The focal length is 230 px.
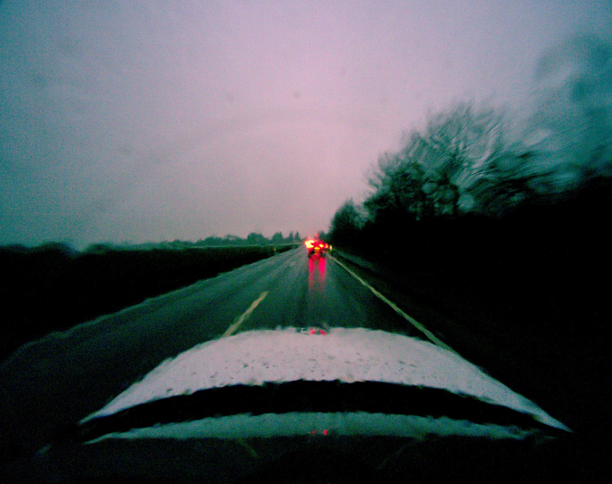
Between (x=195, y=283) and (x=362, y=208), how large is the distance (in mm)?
14524

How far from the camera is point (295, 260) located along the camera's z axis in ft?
60.0

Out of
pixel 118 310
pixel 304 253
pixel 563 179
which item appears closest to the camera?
pixel 118 310

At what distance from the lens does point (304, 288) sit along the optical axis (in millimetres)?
7426

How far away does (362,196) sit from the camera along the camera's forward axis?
28698mm

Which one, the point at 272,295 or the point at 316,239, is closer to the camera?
the point at 272,295

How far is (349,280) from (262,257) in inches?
774

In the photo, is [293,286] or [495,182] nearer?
[293,286]

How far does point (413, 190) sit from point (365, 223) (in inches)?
508

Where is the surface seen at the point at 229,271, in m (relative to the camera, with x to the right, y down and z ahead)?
(-4.80, 1.79, 13.52)

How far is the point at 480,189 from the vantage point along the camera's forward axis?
1194 cm

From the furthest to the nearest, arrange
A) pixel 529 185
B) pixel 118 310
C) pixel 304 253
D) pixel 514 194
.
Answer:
pixel 304 253 > pixel 514 194 > pixel 529 185 > pixel 118 310

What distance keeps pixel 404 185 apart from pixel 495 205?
5509 mm

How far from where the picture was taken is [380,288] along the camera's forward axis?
7859 mm

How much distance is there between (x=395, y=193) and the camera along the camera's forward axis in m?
19.1

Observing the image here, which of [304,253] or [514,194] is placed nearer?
[514,194]

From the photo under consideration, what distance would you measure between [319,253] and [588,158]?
19023 mm

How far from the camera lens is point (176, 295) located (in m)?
7.58

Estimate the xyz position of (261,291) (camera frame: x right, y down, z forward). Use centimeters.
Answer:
(-147, 151, 687)

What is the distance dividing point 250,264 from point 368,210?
34.5ft

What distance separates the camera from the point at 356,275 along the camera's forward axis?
10339mm

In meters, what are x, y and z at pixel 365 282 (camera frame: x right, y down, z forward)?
(2.01, 1.52, 8.34)

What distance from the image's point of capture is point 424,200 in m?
18.3
